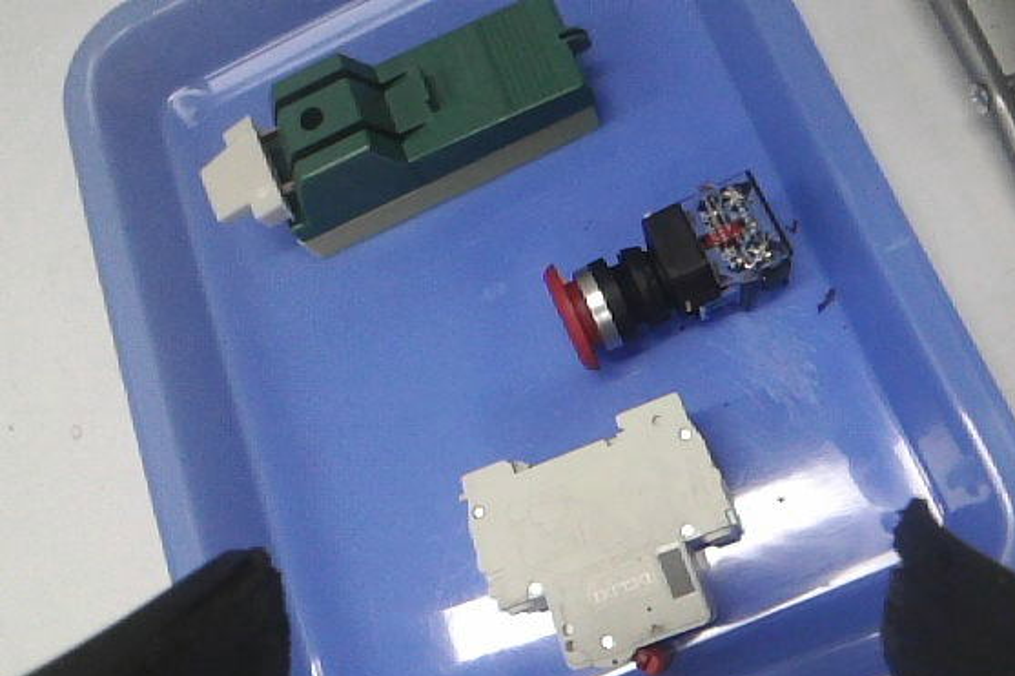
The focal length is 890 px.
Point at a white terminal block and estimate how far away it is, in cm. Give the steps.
Location: (600, 529)
Edges: (488, 592), (732, 495)
Size in the image = sqrt((732 - 488)^2 + (592 - 495)^2) = 263 px
Actual size: about 7.8 cm
Distance = focal length * actual size / size in the image = 890 * 7.8 / 263 = 26.4 cm
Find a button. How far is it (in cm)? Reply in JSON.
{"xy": [666, 277], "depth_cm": 28.2}
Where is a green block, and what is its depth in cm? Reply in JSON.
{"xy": [410, 119], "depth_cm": 31.3}
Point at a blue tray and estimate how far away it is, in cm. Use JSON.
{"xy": [148, 274], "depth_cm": 33.6}
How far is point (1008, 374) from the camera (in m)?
0.286
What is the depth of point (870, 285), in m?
0.279
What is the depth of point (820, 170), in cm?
28.6
